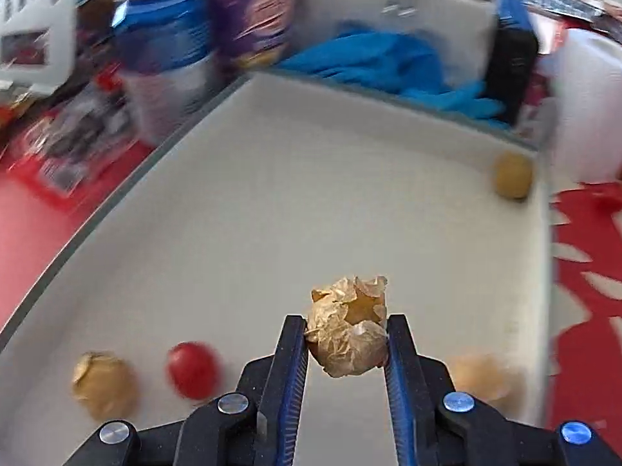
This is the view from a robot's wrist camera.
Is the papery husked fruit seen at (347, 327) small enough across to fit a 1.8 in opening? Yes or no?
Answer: yes
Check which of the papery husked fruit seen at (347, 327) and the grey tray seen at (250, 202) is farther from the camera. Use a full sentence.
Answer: Comparing the papery husked fruit seen at (347, 327) with the grey tray seen at (250, 202), the object at greater depth is the grey tray.
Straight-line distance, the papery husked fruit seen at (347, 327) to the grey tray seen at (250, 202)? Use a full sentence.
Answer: Measured point to point, the papery husked fruit seen at (347, 327) and the grey tray seen at (250, 202) are 5.2 in apart.
